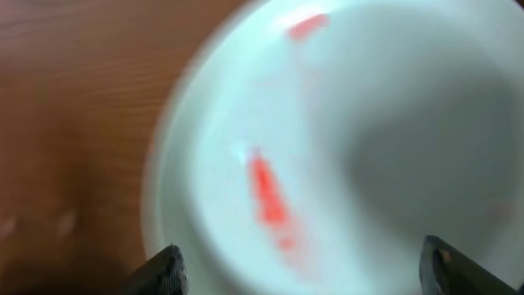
claw tip to the blurred plate near <386, 130> distance - 0.088 m
